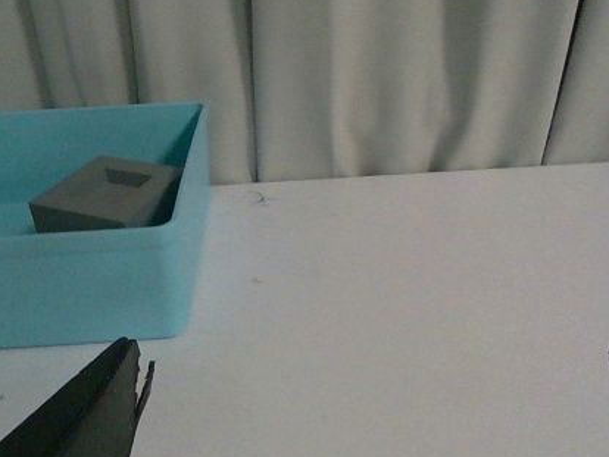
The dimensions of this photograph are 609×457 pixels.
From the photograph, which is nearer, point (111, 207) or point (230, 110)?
point (111, 207)

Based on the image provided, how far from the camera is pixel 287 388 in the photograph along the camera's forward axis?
403mm

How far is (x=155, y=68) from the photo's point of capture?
0.561 m

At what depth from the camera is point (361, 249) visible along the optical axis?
1.764 feet

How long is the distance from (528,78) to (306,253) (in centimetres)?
29.0

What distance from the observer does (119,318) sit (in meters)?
0.430

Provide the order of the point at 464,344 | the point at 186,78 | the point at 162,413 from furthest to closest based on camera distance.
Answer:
the point at 186,78, the point at 464,344, the point at 162,413

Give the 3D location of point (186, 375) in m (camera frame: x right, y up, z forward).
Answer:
(-0.083, -0.103, 0.415)

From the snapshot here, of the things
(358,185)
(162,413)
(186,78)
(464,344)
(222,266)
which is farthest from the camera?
(358,185)

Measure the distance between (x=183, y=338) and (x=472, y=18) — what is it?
40.0 centimetres

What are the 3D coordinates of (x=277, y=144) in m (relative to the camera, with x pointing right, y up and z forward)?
(-0.029, 0.089, 0.622)

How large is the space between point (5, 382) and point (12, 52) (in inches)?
12.50

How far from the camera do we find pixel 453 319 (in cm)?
45.7

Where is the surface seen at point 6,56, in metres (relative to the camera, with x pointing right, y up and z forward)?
(-0.284, 0.164, 0.551)

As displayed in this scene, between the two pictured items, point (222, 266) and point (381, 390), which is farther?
point (222, 266)

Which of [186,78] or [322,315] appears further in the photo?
[186,78]

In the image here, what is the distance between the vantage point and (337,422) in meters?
0.378

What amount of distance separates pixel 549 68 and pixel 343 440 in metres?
0.421

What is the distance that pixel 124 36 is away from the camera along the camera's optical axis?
0.555 metres

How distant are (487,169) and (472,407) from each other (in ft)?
1.135

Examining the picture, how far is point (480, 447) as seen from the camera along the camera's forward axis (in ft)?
1.174

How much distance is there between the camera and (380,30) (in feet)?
1.850

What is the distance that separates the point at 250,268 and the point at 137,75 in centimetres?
22.6
